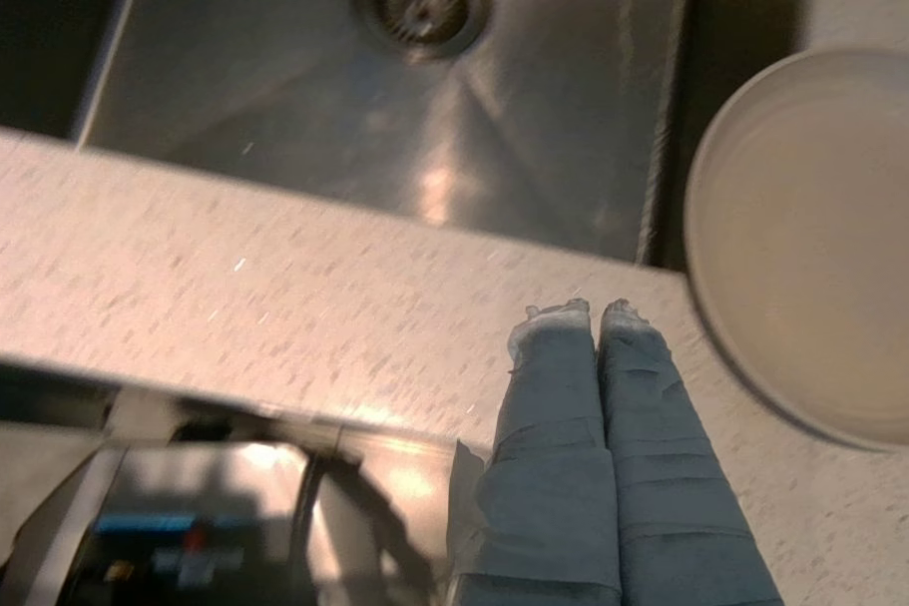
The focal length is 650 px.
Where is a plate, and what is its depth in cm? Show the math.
Location: (880, 245)
Endpoints: (874, 49), (892, 446)
Size in pixels = sqrt((892 - 874)^2 + (446 - 49)^2) = 397 px
Real size ≈ 19.6 cm
Distance from the camera = focal length * real size / size in pixels = 650 * 19.6 / 397 = 32.1 cm
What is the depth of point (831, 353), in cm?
31.0
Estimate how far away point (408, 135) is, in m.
0.56
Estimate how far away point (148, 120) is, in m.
0.53
